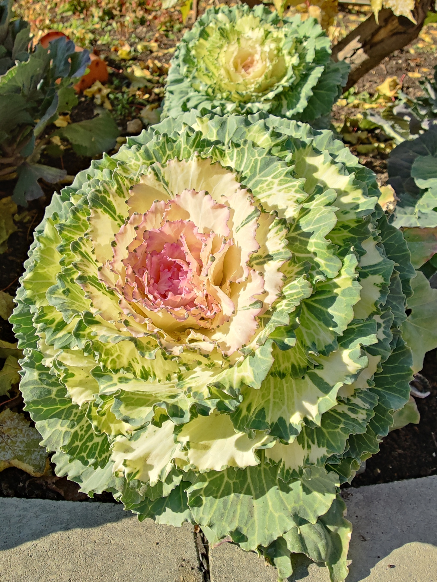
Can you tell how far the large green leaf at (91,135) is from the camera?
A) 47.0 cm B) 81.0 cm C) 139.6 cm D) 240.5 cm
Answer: C) 139.6 cm
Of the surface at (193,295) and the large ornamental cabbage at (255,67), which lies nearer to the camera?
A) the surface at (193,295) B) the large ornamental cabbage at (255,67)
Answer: A) the surface at (193,295)
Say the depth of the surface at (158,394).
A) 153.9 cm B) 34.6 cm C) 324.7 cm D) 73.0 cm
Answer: D) 73.0 cm
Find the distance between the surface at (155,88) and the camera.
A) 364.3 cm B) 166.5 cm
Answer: B) 166.5 cm
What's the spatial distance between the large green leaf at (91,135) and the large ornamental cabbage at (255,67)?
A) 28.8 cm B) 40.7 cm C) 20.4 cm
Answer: B) 40.7 cm
